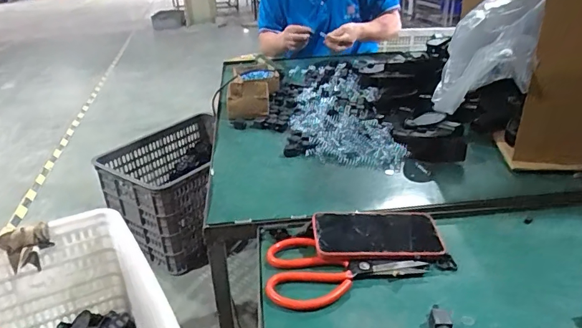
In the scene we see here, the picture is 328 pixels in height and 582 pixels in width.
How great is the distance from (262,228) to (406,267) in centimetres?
19.7

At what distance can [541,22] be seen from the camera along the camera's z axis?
2.031ft

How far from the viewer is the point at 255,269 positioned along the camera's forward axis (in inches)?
61.98

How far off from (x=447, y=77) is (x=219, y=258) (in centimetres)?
50.2

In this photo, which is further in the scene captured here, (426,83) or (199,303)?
(199,303)

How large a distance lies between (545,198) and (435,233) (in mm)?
207

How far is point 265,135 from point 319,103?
0.156 m

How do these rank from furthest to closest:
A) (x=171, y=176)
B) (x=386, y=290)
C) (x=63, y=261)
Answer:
(x=171, y=176), (x=63, y=261), (x=386, y=290)

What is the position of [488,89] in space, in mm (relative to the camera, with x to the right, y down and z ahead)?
(361, -136, 790)

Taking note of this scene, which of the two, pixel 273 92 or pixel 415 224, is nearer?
pixel 415 224

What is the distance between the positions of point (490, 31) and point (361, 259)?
490 millimetres

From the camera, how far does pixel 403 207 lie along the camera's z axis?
25.55 inches

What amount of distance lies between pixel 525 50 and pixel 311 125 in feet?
1.309

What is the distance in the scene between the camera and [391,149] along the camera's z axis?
2.549ft

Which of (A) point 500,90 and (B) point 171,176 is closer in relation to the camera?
(A) point 500,90

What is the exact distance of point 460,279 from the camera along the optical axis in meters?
0.510

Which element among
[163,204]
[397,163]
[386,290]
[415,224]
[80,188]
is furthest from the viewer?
[80,188]

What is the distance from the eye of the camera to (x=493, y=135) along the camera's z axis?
809 millimetres

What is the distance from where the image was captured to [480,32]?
30.12 inches

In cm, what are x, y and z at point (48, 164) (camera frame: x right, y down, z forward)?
(-130.9, 0.2, 232.8)

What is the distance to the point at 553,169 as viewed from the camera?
693mm

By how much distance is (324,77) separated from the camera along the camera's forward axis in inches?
46.16

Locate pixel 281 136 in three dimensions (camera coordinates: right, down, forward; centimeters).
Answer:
(-2.0, -5.5, 87.9)
